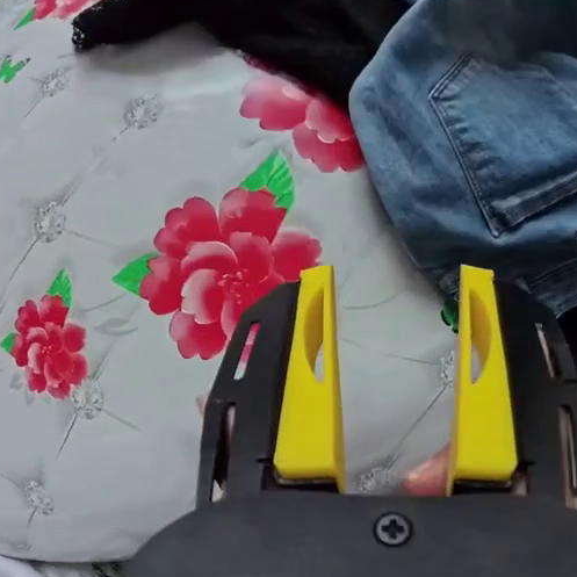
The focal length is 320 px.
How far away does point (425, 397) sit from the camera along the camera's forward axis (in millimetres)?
288

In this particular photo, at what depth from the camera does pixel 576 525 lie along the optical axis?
0.104 feet

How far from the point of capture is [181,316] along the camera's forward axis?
0.923ft

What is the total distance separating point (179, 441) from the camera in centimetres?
27.1

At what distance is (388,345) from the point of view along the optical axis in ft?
0.953

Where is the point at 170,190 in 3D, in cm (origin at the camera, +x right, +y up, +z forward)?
(-11.1, 8.6, 28.9)

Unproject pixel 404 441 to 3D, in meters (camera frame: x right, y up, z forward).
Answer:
(0.105, -0.151, 0.284)

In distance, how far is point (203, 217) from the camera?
0.949 ft

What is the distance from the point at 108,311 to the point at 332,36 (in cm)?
35.4

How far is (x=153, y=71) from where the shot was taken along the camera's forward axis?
298 mm

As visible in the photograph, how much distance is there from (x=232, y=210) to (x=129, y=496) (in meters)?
0.284

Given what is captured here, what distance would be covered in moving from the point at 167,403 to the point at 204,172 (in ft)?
0.672

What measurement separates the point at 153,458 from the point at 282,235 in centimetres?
23.3

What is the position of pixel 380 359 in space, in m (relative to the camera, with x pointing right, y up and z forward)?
(0.083, -0.066, 0.289)

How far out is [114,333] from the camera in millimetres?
277

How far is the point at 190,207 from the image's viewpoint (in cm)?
28.9

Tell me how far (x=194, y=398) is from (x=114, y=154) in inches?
9.26

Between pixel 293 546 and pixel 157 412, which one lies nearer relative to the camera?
pixel 293 546

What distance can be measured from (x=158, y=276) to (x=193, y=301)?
0.125 feet

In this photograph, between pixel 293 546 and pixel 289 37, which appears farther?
pixel 289 37

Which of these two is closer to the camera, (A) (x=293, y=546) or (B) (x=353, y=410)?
(A) (x=293, y=546)
